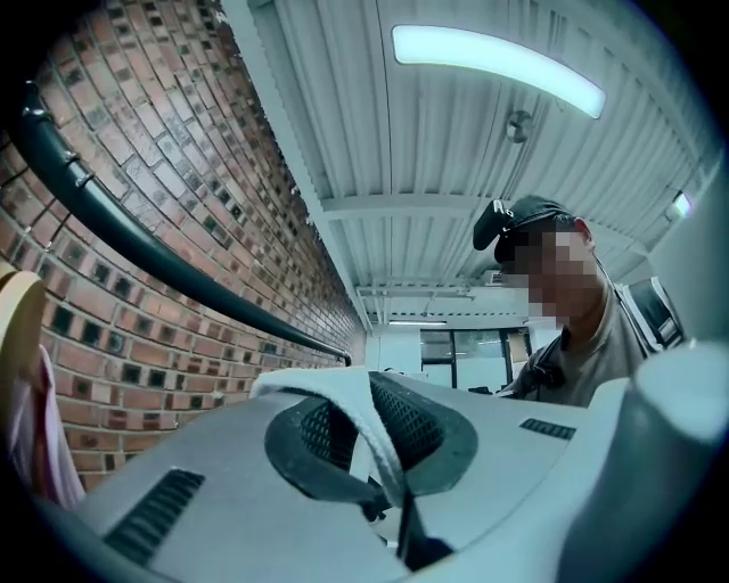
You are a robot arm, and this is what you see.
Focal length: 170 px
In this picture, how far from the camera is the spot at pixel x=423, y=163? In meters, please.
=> 1.157 m
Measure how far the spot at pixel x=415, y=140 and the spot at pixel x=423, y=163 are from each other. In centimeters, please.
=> 19.9 cm
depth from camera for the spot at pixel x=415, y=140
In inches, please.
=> 39.7 in
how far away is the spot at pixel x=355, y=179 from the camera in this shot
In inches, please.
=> 53.3 in
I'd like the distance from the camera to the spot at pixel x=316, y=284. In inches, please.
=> 51.9 in
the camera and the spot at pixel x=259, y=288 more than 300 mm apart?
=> Yes
